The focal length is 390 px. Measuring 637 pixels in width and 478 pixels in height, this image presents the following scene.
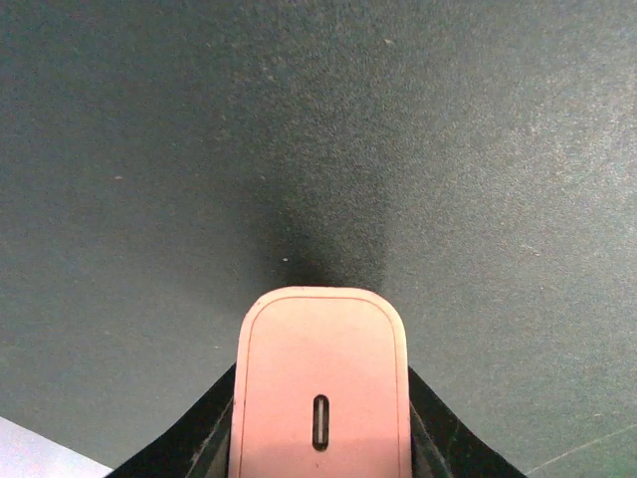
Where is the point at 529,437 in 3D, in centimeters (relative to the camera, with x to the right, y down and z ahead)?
(9.4, 8.8, 17.4)

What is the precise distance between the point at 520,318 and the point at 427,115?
74mm

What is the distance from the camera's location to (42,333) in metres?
0.117

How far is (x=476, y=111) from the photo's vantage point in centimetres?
7.4

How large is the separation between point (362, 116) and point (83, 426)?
169 millimetres

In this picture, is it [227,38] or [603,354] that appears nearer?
[227,38]

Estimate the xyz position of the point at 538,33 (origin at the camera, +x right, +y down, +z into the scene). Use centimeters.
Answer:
(3.7, -3.5, 6.5)

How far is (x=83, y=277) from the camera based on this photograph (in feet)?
0.333

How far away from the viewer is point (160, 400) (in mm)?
146

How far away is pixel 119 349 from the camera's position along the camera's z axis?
123 mm

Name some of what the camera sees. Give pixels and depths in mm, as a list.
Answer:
- pink plug [320,339]: 74 mm

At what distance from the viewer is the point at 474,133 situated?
77 mm

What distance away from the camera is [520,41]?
0.215 feet

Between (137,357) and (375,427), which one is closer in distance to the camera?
(375,427)

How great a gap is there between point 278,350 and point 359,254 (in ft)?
0.116

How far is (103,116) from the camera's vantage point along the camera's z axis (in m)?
0.073

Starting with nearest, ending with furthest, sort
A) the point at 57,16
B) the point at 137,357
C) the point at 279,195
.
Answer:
the point at 57,16 → the point at 279,195 → the point at 137,357

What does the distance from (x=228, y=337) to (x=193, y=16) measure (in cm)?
8.7
